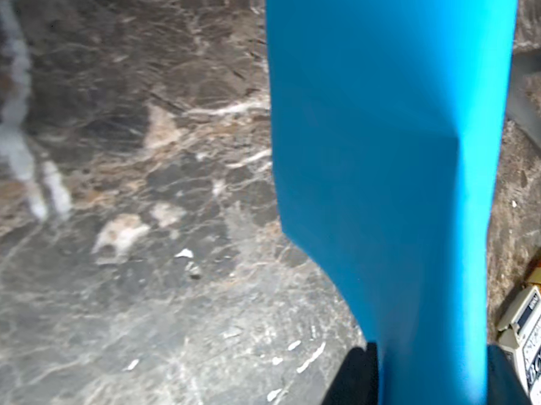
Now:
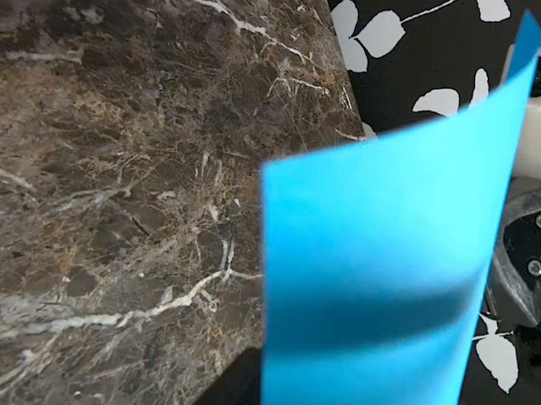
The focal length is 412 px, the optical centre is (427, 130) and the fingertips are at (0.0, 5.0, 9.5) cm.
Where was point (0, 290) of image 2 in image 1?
[267, 57]
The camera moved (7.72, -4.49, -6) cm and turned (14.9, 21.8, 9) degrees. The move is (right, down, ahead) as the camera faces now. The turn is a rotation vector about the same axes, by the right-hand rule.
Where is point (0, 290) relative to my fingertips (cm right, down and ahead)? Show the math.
In image 1: (267, 57)
Lens distortion: small, but non-square pixels can throw off triangulation
Depth ≈ 20.3 cm
Right of the camera ≈ -21.1 cm
Down from the camera ≈ 7.4 cm
Offset = (right, down, depth) - fingertips = (-21.1, 7.4, 20.3) - (0.0, 5.0, 9.5) = (-21.1, 2.4, 10.8) cm
Between the fingers? no
